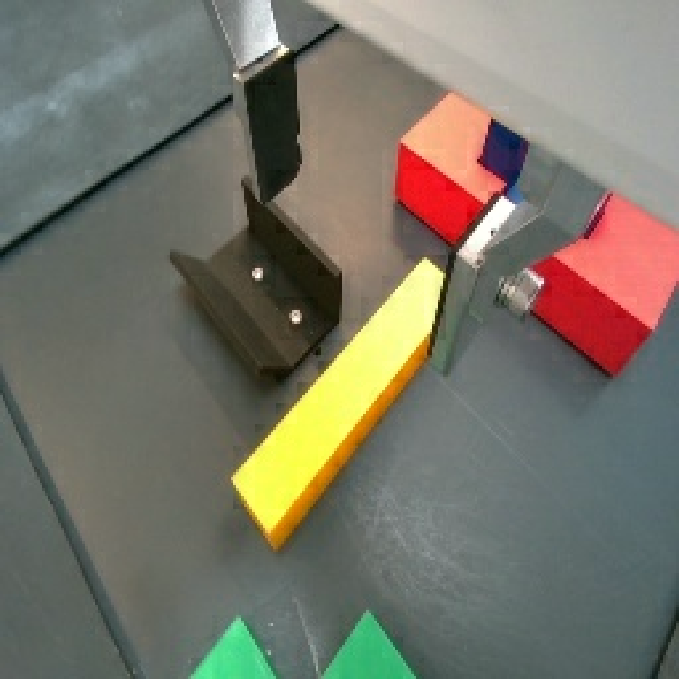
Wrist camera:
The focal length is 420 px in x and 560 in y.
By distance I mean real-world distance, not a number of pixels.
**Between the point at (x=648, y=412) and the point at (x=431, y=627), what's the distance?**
21.7 centimeters

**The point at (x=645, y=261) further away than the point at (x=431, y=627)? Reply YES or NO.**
YES

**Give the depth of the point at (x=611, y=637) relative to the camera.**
25.7 centimeters

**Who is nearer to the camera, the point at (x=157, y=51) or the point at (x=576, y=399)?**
the point at (x=576, y=399)

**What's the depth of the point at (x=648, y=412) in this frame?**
32.1 centimeters

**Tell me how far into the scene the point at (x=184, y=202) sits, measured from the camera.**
42.4 centimeters

